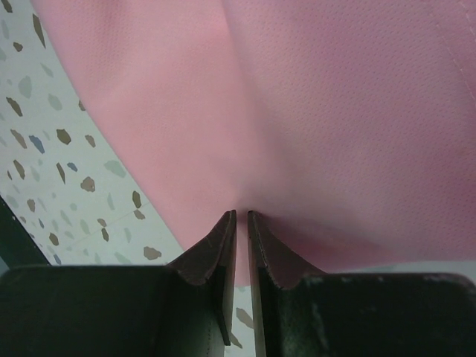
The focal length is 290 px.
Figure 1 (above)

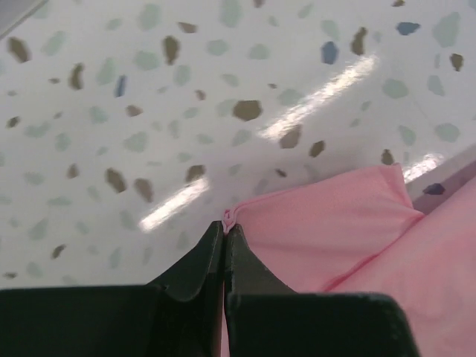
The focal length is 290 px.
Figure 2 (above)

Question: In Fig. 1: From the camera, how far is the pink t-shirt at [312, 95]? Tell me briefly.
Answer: The depth is 10.7 cm.

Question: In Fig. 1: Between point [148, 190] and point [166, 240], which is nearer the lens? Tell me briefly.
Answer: Point [148, 190], I think.

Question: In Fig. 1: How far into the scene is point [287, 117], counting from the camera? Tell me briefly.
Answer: 11.4 cm from the camera.

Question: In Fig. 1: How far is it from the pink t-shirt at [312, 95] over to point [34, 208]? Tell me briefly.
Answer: Around 30.2 cm.

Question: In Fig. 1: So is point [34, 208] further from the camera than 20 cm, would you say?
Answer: Yes.

